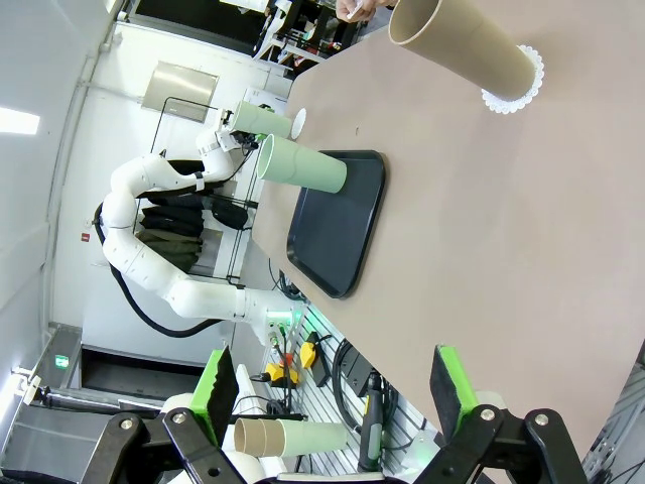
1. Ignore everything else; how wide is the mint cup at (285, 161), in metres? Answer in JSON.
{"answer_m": 0.071}
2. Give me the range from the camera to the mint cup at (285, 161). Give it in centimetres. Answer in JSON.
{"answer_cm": 62.8}
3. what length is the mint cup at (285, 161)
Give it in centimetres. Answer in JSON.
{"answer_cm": 17.4}
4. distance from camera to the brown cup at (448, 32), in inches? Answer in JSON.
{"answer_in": 10.8}
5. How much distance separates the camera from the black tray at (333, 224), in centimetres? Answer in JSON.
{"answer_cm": 71.2}
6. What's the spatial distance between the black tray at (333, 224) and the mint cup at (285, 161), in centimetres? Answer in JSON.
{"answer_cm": 15.9}
